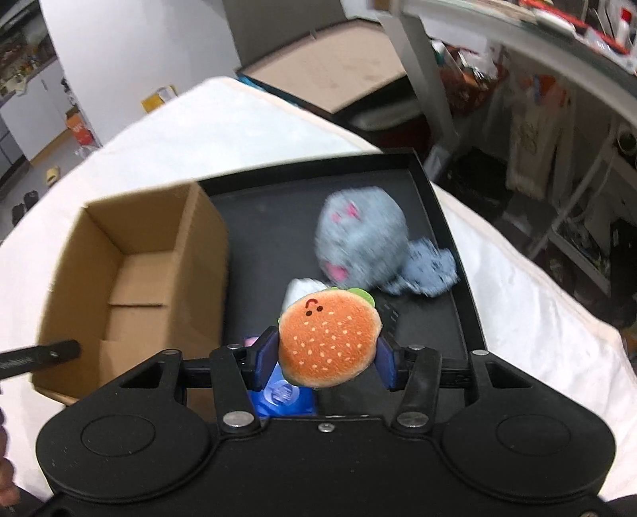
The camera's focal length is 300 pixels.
Query: How far is the blue tissue pack near column 283, row 398 from the box near column 131, row 278?
Result: 21.5 centimeters.
Query: How far is the grey plush near column 360, row 239 from the small denim plush near column 430, row 273?
Result: 7.2 centimeters.
Query: How far is pixel column 352, row 206 from pixel column 151, row 259?
Result: 22.4 centimeters.
Query: How far is pixel column 400, row 28 from the tray near column 435, row 208?
Result: 22.7 centimeters.
Query: How far is the plush hamburger near column 329, row 340 from pixel column 509, row 45?
Result: 29.5 centimeters.
Query: How far is pixel column 77, row 325 from pixel column 426, row 210?
Result: 38.2 centimeters.
